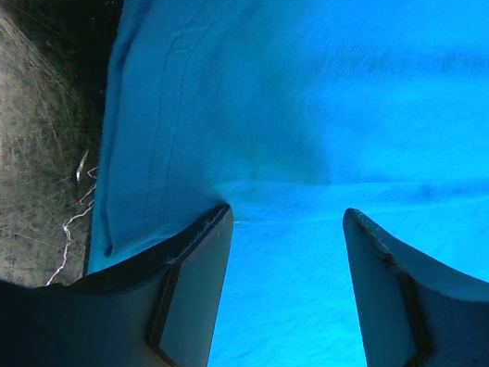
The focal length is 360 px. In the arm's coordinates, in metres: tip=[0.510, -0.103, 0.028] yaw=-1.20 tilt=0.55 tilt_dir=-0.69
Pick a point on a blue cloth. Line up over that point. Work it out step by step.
Blue cloth: pixel (295, 82)
Where the gripper would land: (268, 191)
Error right in the picture ≈ 0.013 m
Error up in the picture ≈ 0.047 m
Picture right, in the arm's axes = (cos(yaw), sin(yaw)) = (cos(-1.20), sin(-1.20)) = (0.362, -0.932)
Picture up, in the arm's axes = (-sin(yaw), cos(yaw)) = (0.932, 0.362)
Move = error right × picture right + error up × picture up = 0.013 × (0.362, -0.932) + 0.047 × (0.932, 0.362) = (0.049, 0.005) m
Goal = tip + move = (0.510, -0.103) + (0.049, 0.005) = (0.559, -0.098) m
Length of the move = √(0.049² + 0.005²) = 0.049 m
Lined up before the move (within 0.02 m)? 0.049 ≥ 0.02, so no
